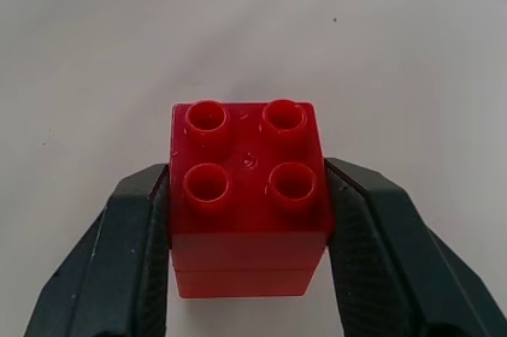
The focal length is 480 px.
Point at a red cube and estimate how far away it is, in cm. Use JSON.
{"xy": [245, 194], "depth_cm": 8.7}
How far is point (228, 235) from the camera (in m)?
0.084
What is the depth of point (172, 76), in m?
0.165
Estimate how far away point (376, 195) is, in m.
0.073
